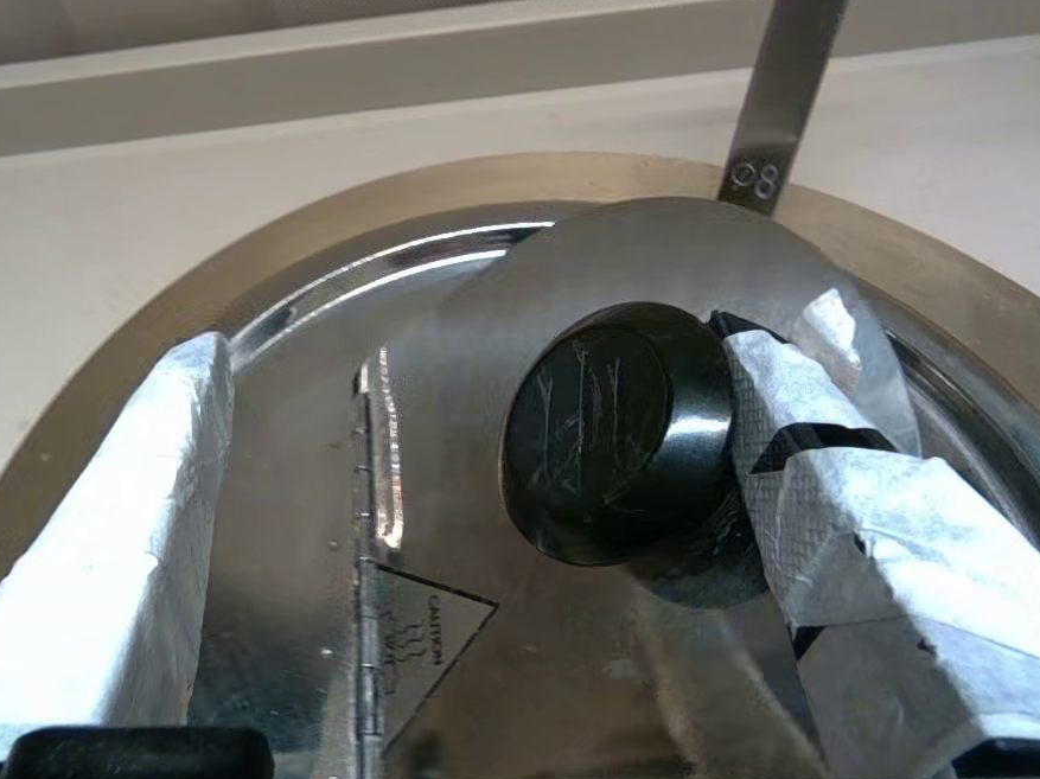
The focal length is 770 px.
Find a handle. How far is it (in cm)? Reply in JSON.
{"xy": [769, 161], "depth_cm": 17.7}
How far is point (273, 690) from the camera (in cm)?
16.4
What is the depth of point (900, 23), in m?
0.259
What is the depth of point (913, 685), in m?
0.071
